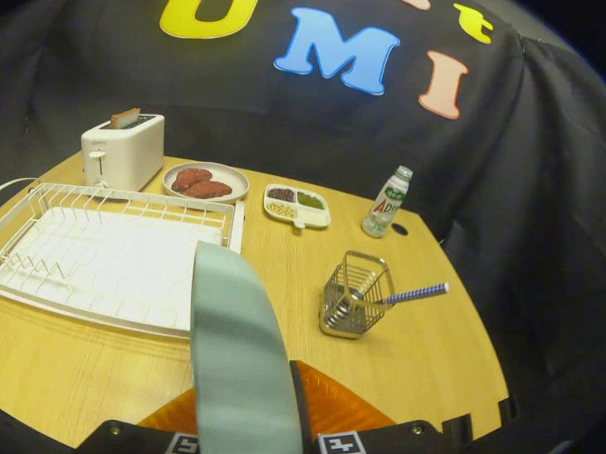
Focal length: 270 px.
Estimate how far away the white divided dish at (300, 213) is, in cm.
63.4
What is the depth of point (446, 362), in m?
0.34
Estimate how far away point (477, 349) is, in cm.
36.9
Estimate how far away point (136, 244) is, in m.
0.41
